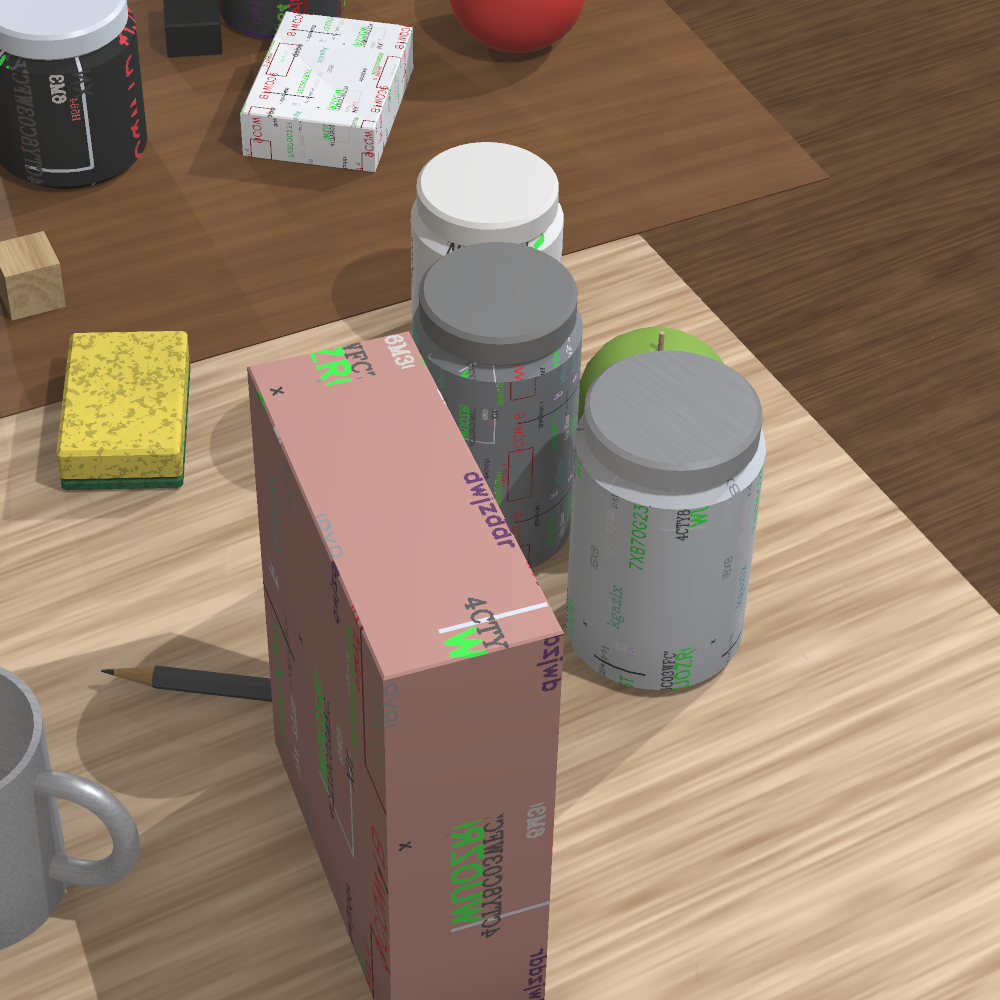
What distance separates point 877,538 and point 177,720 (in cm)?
32.6

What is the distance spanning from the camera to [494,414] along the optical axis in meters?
0.994

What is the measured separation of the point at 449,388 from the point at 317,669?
177 mm

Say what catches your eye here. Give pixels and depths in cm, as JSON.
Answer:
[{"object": "pencil", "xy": [198, 681], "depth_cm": 101.0}, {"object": "jar", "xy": [663, 519], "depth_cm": 94.4}]

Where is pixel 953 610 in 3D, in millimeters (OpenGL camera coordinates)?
(200, -49, -1059)

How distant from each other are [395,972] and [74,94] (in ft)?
1.792

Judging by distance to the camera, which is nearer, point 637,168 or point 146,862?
point 146,862

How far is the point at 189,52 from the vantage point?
4.424 ft

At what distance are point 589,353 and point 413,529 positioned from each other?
39.8cm

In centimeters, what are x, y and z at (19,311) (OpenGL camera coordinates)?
(-23.7, 9.3, -118.4)

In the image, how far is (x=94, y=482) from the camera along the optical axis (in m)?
1.098

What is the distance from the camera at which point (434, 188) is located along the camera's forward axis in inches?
43.59

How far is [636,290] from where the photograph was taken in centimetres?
121.3

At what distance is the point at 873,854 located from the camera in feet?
3.158

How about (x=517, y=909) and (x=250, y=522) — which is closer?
(x=517, y=909)

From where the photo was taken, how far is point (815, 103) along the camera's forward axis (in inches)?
114.09

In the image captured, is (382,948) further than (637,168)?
No

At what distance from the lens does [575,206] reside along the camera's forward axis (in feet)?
4.132
